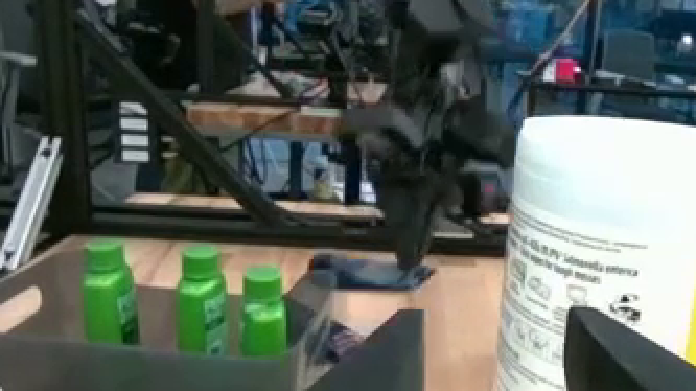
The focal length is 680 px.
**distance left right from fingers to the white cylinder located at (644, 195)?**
61 mm right or so.

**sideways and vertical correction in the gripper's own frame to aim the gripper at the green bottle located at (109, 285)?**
Move the gripper 221 mm left and 126 mm down.

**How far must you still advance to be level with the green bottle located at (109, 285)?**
That'd be 290 mm.

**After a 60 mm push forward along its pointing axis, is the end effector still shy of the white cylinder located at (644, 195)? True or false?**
True.

